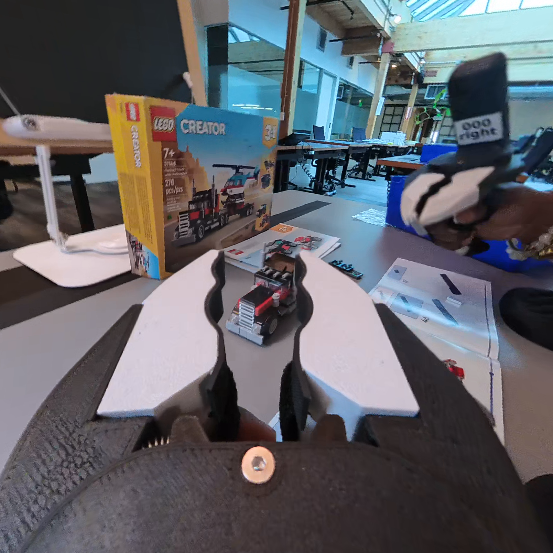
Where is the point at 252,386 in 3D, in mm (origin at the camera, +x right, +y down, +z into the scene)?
(-18, 82, 207)

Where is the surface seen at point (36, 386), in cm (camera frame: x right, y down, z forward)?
(-16.9, 7.7, 18.5)

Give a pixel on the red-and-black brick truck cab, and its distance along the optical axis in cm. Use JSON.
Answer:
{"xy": [261, 305], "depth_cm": 24.2}

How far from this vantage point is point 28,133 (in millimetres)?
245

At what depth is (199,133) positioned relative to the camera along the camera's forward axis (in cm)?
31.1

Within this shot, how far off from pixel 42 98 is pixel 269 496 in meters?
0.38

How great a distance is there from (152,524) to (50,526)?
16 millimetres

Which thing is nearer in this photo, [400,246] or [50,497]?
[50,497]

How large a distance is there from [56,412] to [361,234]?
0.57m

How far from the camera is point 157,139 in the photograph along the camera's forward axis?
0.881 feet

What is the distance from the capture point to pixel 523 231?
0.965 feet

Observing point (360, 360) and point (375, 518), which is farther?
point (360, 360)

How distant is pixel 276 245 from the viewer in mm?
464

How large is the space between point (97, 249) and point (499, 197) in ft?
1.55

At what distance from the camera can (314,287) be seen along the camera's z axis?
102 mm

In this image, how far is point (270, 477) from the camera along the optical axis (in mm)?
50

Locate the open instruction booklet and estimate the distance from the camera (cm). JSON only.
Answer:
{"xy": [438, 312], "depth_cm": 32.2}

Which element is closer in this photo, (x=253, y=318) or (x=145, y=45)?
(x=253, y=318)

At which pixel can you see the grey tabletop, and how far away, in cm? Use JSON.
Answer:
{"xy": [20, 373], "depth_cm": 19.4}

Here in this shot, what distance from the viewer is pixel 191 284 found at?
10.0cm
